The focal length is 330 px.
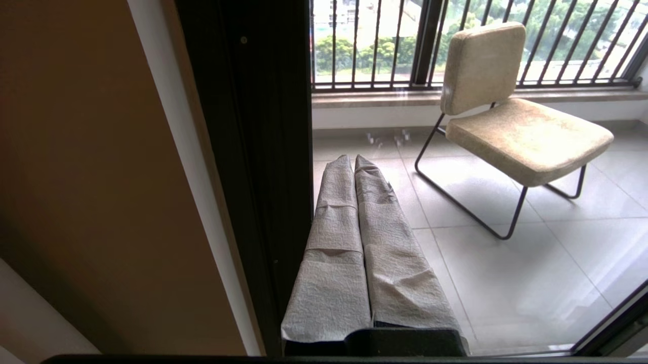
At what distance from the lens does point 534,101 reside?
2.109 m

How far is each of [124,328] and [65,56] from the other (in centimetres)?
40.1

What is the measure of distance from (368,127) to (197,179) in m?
1.920

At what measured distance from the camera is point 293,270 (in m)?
0.660

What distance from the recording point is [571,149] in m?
1.426

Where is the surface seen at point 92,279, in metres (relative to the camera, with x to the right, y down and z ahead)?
(-0.283, 0.107, 0.411)

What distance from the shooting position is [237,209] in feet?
1.556

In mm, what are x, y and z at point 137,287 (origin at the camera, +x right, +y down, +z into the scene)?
(-240, 124, 433)

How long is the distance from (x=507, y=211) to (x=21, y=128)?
1.861 metres

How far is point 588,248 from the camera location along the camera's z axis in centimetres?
151.2

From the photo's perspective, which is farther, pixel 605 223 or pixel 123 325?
pixel 605 223

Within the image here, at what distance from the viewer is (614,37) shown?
6.633ft

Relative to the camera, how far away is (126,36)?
0.792ft

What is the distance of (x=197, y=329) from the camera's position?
51.7cm

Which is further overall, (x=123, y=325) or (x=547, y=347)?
(x=547, y=347)

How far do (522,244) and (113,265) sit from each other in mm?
1644

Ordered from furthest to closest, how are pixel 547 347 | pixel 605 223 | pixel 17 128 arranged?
pixel 605 223
pixel 547 347
pixel 17 128

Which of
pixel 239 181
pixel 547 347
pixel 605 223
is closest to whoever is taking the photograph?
pixel 239 181

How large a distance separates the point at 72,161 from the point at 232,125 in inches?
6.11

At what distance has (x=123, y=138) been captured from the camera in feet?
0.961

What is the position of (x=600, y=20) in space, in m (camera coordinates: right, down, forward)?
(1.632, -1.016, 1.941)

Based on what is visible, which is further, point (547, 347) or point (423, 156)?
point (423, 156)

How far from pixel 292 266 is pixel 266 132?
305 millimetres
